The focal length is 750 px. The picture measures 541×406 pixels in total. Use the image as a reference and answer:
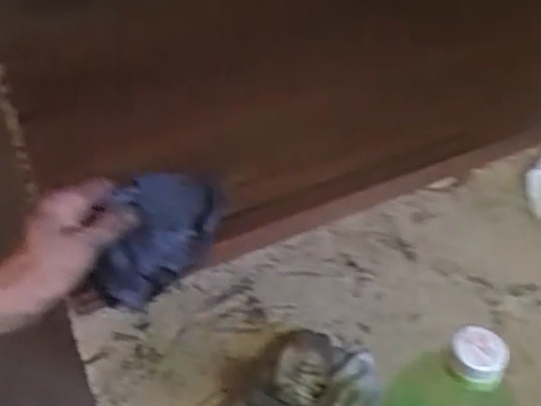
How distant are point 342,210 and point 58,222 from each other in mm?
288

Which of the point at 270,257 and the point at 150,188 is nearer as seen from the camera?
the point at 150,188

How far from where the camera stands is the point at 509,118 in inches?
30.63

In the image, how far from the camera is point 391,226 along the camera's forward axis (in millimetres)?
731

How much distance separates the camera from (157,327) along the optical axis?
66.6 cm

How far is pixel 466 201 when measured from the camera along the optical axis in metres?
0.757

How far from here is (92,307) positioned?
0.669 metres

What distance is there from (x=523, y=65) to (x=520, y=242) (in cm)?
21.4

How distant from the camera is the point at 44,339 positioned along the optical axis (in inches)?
56.73

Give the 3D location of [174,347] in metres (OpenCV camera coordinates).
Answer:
(-0.083, 0.125, 0.652)

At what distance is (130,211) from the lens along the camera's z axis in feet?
1.942

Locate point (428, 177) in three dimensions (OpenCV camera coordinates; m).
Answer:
(0.160, -0.026, 0.755)

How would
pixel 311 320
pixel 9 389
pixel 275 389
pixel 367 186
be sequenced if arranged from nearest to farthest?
pixel 275 389
pixel 311 320
pixel 367 186
pixel 9 389

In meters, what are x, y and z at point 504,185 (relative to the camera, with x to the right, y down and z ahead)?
(0.242, -0.019, 0.768)

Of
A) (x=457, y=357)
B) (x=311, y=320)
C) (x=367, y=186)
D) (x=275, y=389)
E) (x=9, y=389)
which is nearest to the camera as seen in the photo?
(x=457, y=357)

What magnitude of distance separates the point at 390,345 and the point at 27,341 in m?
0.985

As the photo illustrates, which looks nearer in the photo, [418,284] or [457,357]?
[457,357]

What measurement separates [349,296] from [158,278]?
7.34 inches

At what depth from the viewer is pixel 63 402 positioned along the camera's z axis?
144.0 centimetres

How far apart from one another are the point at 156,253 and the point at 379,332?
0.214 metres

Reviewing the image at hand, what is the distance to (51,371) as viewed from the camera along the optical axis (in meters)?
1.446

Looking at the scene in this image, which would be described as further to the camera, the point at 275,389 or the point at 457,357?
the point at 275,389

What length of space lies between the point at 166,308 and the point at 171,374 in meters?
0.071
